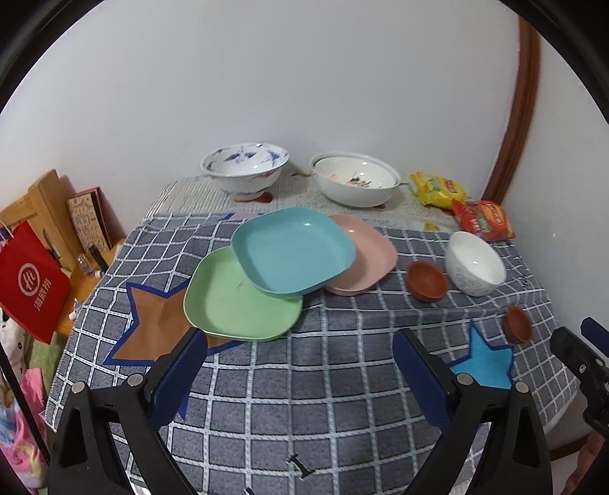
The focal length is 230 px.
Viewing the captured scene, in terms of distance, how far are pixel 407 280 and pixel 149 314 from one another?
0.348 m

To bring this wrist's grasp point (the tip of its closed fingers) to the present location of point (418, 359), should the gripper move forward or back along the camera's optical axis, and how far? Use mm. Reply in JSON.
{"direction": "back", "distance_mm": 51}

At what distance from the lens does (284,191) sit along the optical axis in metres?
0.494

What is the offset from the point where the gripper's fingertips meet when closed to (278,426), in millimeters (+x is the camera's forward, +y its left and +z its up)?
(59, 22, -123)

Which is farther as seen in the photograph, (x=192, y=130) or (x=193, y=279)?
(x=192, y=130)

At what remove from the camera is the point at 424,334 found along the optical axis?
26.9cm

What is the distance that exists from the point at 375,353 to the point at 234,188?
1.165 feet

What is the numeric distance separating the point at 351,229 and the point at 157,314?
322 millimetres

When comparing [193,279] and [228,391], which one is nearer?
[228,391]

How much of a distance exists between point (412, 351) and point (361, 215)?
37.8 cm

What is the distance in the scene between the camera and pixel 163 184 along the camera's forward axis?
1.766 feet

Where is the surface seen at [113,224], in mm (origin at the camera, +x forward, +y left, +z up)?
(596, 632, 139)

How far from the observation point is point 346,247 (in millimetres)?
291

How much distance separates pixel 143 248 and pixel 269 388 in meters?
0.316

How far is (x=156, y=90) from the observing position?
1.174ft

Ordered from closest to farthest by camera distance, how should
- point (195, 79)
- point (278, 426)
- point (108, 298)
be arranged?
point (278, 426)
point (108, 298)
point (195, 79)

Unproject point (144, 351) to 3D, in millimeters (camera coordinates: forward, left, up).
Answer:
(223, 188, -103)

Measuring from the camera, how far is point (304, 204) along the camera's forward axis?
1.503 ft

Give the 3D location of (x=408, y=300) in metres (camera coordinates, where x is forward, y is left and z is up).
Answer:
(0.311, -0.155, -0.051)

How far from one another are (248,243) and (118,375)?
250 millimetres

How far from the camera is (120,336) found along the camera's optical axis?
221 mm

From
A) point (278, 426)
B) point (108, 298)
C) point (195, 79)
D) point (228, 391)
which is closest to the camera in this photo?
point (278, 426)

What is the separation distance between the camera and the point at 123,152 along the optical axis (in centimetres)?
44.8

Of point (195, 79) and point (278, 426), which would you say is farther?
point (195, 79)

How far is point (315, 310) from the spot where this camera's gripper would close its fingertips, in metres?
0.146

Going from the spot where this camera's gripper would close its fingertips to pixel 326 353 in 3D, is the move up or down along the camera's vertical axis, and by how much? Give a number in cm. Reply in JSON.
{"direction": "down", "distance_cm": 6.4}

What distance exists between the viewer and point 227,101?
0.419 metres
